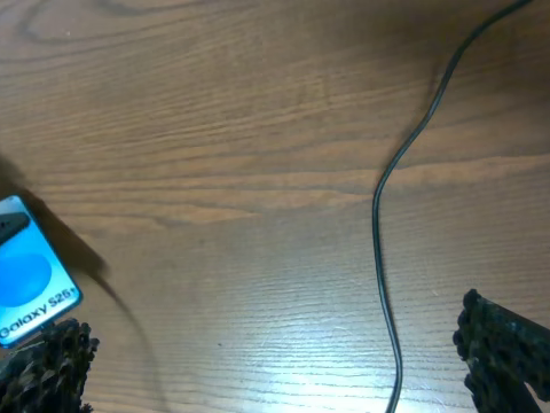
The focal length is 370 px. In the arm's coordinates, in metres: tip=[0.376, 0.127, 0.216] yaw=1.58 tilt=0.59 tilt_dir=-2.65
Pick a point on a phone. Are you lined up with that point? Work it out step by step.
Phone: pixel (24, 286)
Where the gripper would land: (341, 269)
Error right in the picture ≈ -0.283 m
Error up in the picture ≈ -0.019 m
Picture right, in the arm's axes = (cos(yaw), sin(yaw)) = (cos(1.58), sin(1.58)) = (-0.009, 1.000)
Picture up, in the arm's axes = (-sin(yaw), cos(yaw)) = (-1.000, -0.009)
Move = error right * picture right + error up * picture up = -0.283 * (-0.009, 1.000) + (-0.019) * (-1.000, -0.009) = (0.022, -0.283) m
New position = tip + move = (0.376, 0.127) + (0.022, -0.283) = (0.398, -0.156) m
Distance to move = sqrt(0.022^2 + (-0.283)^2) = 0.284 m
Lined up (within 0.02 m)? 0.284 >= 0.02, so no
